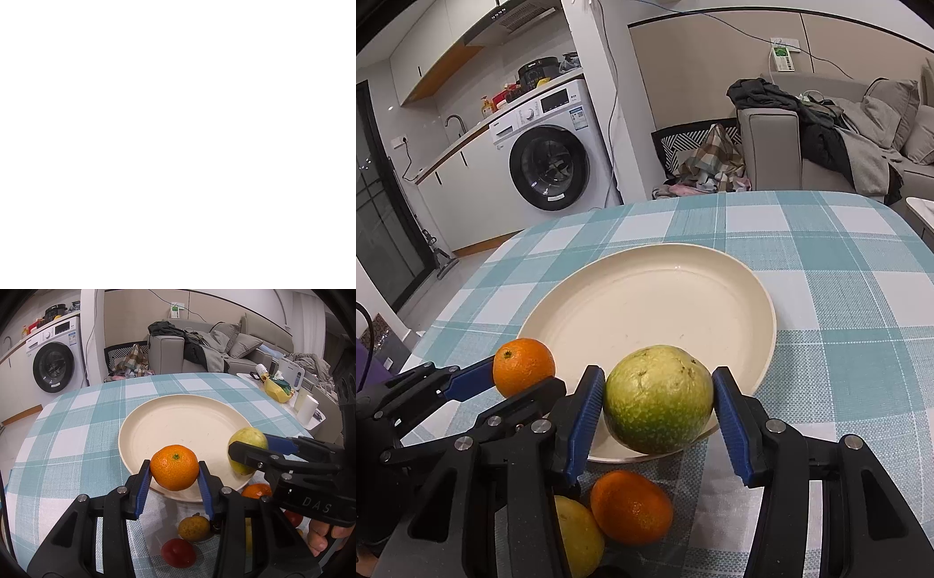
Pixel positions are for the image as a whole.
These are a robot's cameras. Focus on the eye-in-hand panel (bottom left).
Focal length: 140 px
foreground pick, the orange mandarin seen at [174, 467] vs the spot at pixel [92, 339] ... The orange mandarin seen at [174, 467]
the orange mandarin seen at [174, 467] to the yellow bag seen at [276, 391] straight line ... 66.5 centimetres
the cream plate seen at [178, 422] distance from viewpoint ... 22.5 centimetres
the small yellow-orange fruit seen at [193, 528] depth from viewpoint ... 9.2 centimetres
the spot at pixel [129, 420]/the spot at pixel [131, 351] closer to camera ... The spot at pixel [129, 420]
